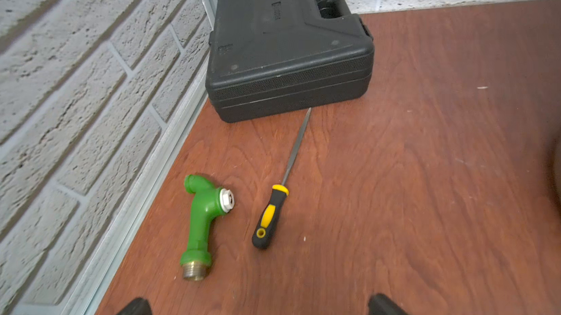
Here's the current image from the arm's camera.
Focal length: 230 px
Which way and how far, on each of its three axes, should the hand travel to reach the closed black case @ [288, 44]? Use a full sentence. Getting the fingertips onto the closed black case @ [288, 44] requires moving 0.031 meters to the right, 0.093 meters up and 0.232 meters forward.
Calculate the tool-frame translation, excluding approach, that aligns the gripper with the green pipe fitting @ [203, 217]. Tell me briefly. It's 0.058 meters to the left and 0.052 meters down.
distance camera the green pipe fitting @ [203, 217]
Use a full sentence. The green pipe fitting @ [203, 217] appears at a camera distance of 0.227 meters.
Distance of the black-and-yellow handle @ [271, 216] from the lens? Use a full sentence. The estimated depth of the black-and-yellow handle @ [271, 216] from the camera is 0.218 meters.
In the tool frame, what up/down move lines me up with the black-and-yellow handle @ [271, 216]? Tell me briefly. Move 0.045 meters down.
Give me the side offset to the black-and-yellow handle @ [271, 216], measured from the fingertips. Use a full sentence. The lateral offset of the black-and-yellow handle @ [271, 216] from the gripper fingertips is 0.009 meters to the right.
